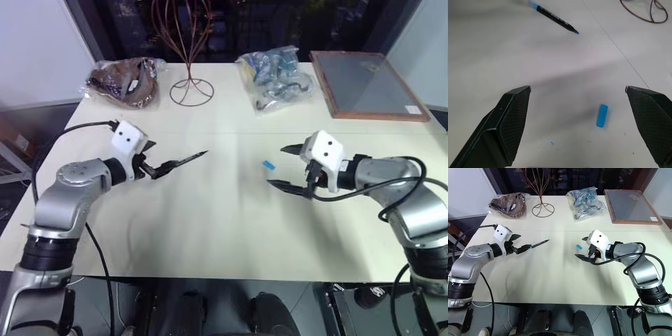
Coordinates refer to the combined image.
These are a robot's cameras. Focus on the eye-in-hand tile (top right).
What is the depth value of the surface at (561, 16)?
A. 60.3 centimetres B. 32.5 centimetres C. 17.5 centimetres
B.
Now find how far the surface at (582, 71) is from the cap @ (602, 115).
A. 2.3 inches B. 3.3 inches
B.
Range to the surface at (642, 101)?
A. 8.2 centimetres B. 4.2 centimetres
A.
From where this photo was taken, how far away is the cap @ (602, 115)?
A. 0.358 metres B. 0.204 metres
B.
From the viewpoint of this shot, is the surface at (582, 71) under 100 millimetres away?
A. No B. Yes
A.
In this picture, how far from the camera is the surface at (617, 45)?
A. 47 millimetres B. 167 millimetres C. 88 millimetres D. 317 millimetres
D.
